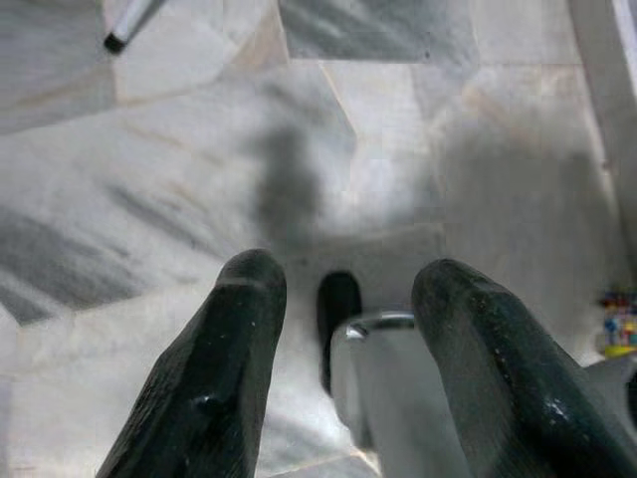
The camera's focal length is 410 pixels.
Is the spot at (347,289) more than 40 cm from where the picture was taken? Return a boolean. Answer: true
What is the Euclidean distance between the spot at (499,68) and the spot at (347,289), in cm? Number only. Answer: 46
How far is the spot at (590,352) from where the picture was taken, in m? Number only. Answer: 0.66
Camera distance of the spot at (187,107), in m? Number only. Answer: 0.67
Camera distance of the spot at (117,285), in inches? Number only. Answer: 25
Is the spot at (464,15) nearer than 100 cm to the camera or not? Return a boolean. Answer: true
